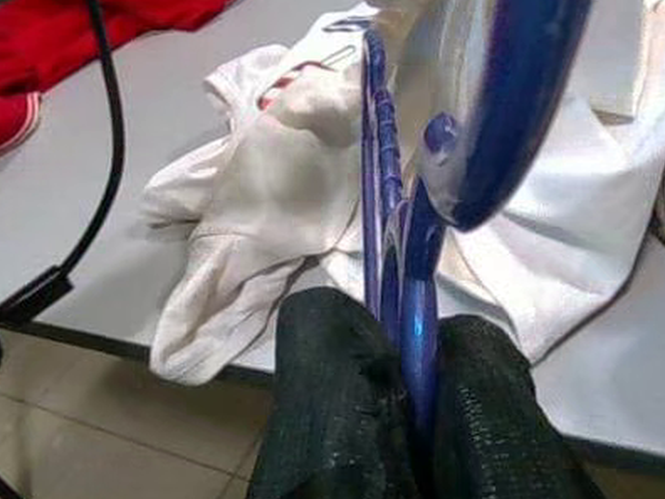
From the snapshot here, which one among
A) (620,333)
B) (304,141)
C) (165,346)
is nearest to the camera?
(620,333)

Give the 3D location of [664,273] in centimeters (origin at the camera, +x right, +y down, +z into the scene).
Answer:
(14.0, 1.0, 28.3)

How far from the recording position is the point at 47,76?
0.72m

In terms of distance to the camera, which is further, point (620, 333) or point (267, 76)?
point (267, 76)

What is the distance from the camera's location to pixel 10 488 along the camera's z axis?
3.926 feet

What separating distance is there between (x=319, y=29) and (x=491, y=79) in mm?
449

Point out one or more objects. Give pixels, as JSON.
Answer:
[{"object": "red garment", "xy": [64, 31]}]

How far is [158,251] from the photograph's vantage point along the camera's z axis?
40.8cm

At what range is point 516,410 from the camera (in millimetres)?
68

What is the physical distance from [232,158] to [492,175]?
332mm

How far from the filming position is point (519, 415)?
68 millimetres

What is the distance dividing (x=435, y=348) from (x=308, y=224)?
0.903 ft

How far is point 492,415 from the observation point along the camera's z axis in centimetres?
6.7

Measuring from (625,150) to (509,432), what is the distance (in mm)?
228

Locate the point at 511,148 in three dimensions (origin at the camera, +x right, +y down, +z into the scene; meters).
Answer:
(0.015, -0.009, 0.058)

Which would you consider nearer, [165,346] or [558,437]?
[558,437]

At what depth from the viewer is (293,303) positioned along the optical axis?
0.09 meters

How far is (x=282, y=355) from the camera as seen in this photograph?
0.08 meters
